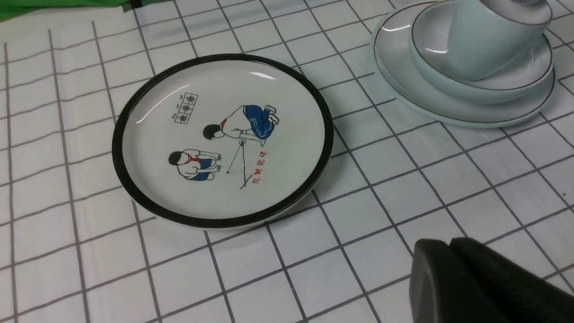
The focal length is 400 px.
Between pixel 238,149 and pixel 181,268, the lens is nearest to pixel 181,268.
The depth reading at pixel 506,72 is 0.371 m.
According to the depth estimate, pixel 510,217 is 0.329 m from the camera.
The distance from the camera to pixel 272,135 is 0.363 m.
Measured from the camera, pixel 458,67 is 0.364 m away.
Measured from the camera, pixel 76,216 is 0.326 m away.
